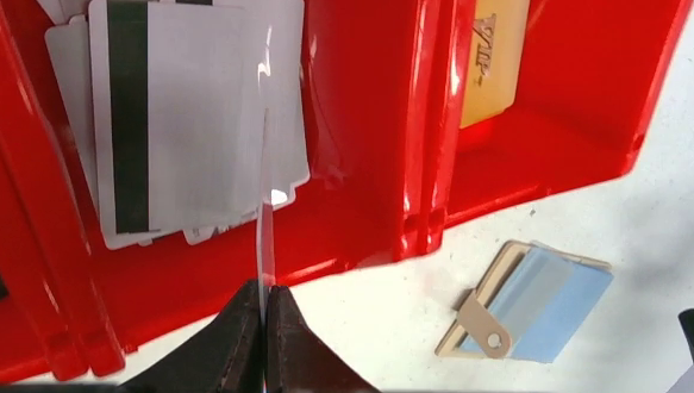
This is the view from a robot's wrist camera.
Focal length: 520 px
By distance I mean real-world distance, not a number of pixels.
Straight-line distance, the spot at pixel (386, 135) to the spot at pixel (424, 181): 2.1 centimetres.
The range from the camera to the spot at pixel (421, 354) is 38.8 centimetres.
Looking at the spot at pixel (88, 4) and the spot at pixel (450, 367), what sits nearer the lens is the spot at pixel (88, 4).
